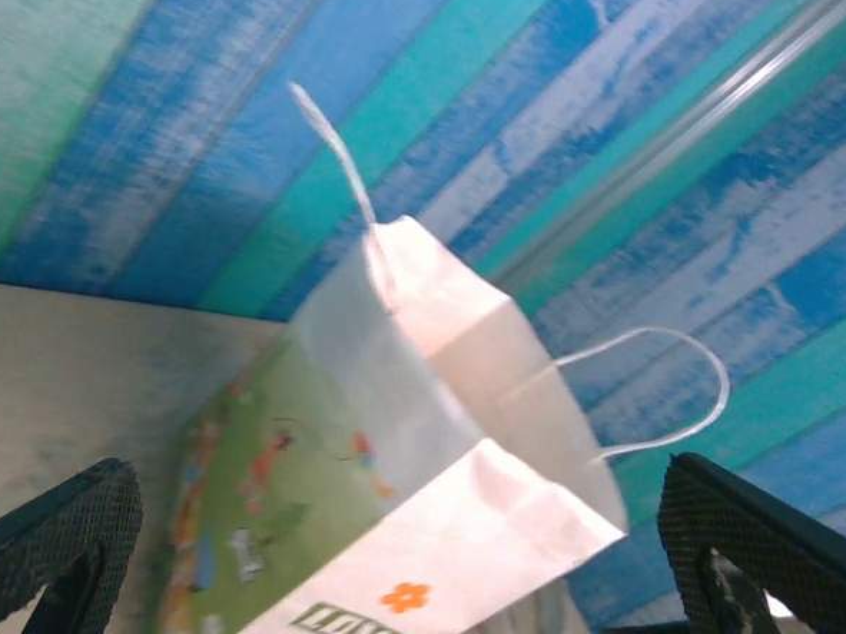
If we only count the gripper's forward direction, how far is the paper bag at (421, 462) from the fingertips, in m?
roughly 0.113 m
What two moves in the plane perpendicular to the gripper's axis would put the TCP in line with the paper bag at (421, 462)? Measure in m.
0.010 m right and 0.105 m down
